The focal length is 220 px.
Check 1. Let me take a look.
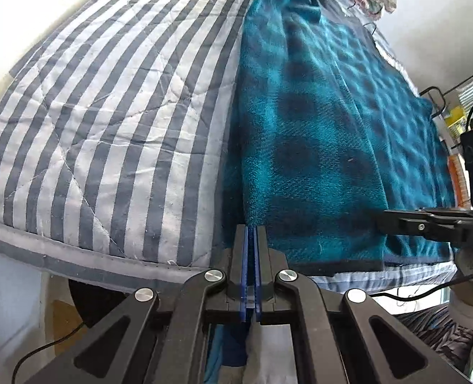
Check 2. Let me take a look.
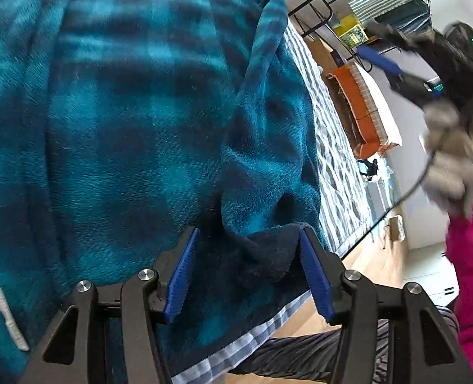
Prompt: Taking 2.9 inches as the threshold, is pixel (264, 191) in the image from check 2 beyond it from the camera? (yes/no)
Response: Yes.

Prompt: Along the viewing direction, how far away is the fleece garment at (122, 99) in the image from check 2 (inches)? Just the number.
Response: 4.9

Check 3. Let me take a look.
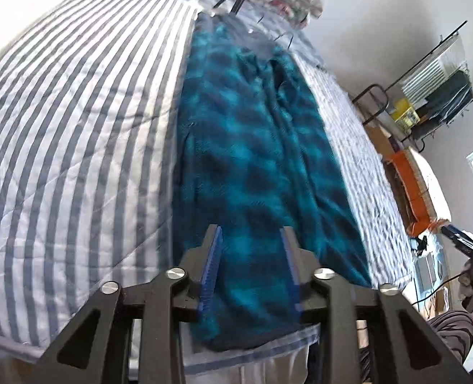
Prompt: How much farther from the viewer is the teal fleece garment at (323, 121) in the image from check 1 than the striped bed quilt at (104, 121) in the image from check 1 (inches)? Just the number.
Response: 1.6

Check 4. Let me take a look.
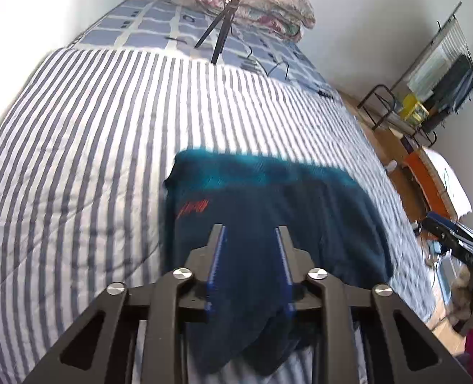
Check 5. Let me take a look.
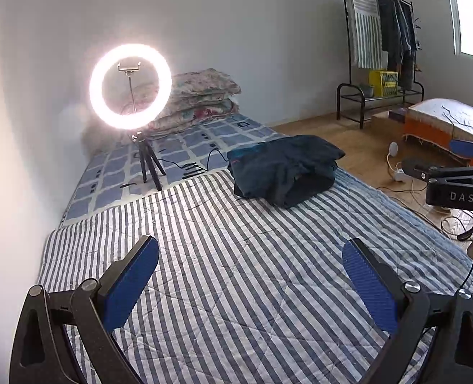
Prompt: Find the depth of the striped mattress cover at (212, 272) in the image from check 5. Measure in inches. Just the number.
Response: 16.8

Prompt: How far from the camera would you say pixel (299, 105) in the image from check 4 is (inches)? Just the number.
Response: 23.5

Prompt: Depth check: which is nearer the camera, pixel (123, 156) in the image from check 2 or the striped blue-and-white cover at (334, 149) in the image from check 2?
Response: pixel (123, 156) in the image from check 2

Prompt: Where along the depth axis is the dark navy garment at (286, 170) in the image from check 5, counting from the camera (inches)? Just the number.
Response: 23.3

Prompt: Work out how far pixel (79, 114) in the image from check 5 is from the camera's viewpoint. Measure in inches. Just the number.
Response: 44.4

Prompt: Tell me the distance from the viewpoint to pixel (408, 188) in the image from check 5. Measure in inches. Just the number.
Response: 38.6

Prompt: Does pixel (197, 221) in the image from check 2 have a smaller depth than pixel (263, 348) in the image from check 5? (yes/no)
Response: Yes.

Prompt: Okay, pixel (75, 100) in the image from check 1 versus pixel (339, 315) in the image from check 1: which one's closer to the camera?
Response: pixel (339, 315) in the image from check 1

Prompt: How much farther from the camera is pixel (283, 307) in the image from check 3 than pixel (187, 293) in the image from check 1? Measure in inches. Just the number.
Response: 5.1

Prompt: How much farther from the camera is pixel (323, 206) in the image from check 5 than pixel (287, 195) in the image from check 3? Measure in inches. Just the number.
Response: 10.5

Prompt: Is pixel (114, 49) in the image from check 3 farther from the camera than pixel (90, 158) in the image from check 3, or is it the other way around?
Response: pixel (114, 49) in the image from check 3

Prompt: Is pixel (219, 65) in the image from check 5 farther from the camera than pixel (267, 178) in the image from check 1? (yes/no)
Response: Yes.

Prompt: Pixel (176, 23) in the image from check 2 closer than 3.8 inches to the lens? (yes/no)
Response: No.

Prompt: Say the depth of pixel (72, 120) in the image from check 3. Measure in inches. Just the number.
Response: 7.2

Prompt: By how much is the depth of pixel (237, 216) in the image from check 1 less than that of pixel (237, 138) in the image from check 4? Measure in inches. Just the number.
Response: 9.8

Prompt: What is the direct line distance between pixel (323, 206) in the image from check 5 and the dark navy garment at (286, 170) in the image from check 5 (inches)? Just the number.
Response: 5.6

